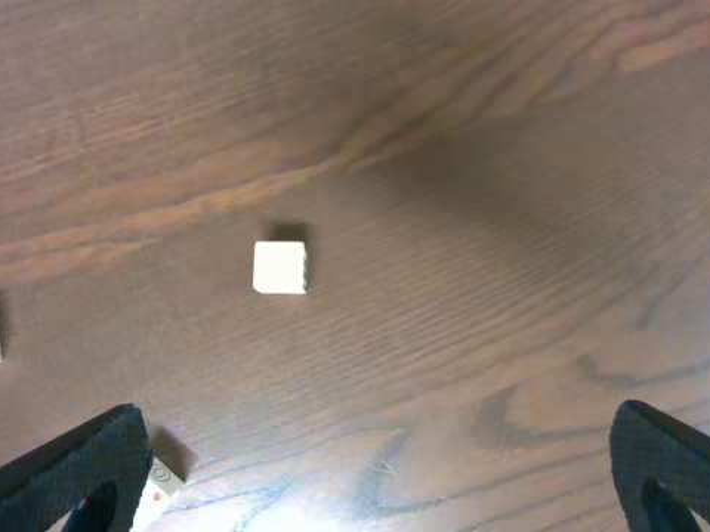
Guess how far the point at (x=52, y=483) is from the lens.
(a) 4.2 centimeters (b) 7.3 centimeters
(b)
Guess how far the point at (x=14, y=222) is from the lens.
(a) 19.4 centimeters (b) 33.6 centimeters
(b)
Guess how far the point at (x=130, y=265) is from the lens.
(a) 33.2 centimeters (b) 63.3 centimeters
(a)
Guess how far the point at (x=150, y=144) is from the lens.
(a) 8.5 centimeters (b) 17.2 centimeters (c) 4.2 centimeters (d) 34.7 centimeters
(d)
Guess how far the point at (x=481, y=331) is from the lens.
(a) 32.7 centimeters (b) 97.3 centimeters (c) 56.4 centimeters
(a)
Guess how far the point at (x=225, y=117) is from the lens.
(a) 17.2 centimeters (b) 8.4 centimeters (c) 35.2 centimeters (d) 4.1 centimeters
(c)
